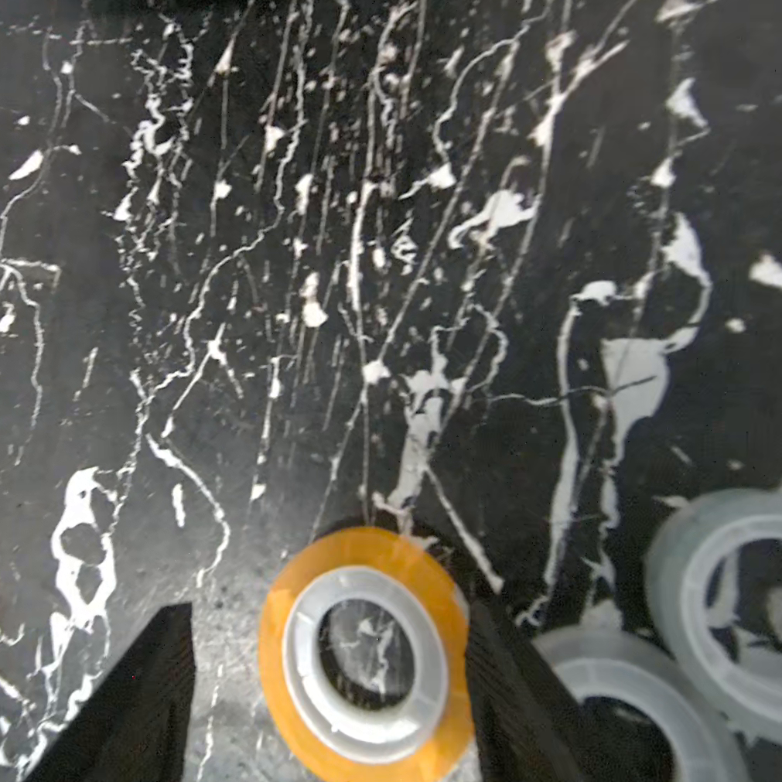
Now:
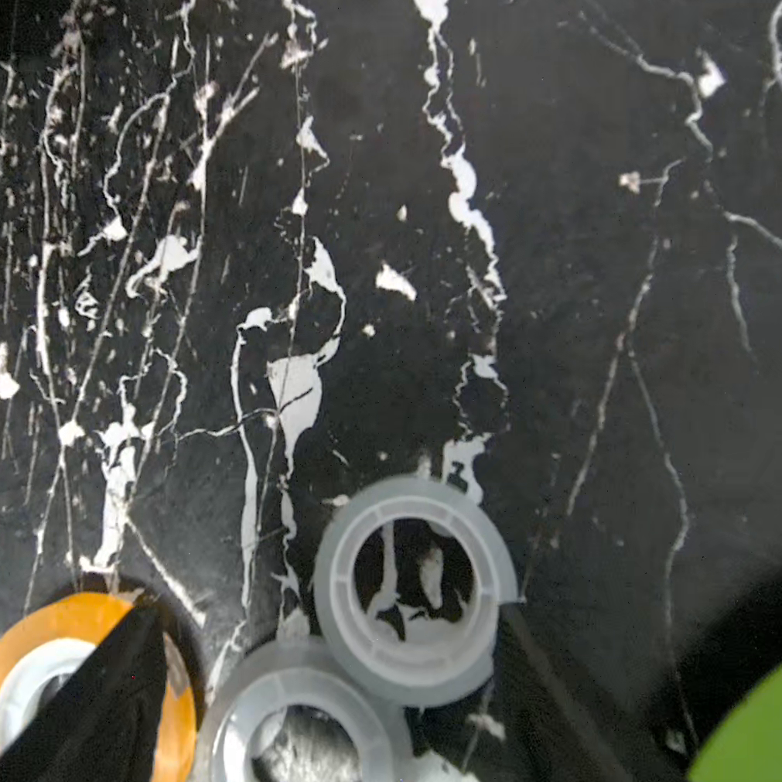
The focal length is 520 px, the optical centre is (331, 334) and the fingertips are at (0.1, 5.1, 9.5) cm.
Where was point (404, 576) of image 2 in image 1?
[745, 599]
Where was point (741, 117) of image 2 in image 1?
out of view
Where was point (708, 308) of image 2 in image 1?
out of view
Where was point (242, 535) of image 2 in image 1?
[553, 511]
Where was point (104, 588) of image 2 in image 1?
[396, 528]
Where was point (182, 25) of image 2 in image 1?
out of view
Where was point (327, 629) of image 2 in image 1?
[670, 633]
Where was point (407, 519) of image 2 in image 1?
[775, 540]
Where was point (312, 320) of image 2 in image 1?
[664, 303]
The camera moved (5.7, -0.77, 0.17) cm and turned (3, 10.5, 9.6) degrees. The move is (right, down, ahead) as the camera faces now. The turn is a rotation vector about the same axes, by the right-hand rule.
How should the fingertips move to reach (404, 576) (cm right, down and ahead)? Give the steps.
In image 1: (745, 599)
Lens distortion: small
Corrected for the turn = (745, 599) rotated by (-3, -10.5, -9.6) degrees = (650, 540)
Disparity in x = 650 - 404 = 246 px
Pixels from centre = 650 - 331 = 319 px
Depth = (focal length * move right - pixels from centre * move ahead) / disparity = (520 * 5.7 - 319 * 0.17) / 246 = (2964 - 54.23) / 246 = 2909.77 / 246 = 11.8 cm
Right of the camera ≈ 1.7 cm
Down from the camera ≈ 5.1 cm
Offset = (right, down, depth) - fingertips = (1.7, 5.1, 11.8) - (0.1, 5.1, 9.5) = (1.6, 0.0, 2.3) cm
If I closed now, would that point be between the fingertips? no
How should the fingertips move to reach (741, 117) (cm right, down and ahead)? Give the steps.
In image 1: out of view, so can't triangulate
Depth by eye ≈ 12.2 cm
Right of the camera ≈ 9.7 cm
Down from the camera ≈ -4.8 cm
Offset = (right, down, depth) - fingertips = (9.7, -4.8, 12.2) - (0.1, 5.1, 9.5) = (9.6, -9.9, 2.7) cm
If I closed now, would that point be between the fingertips? no
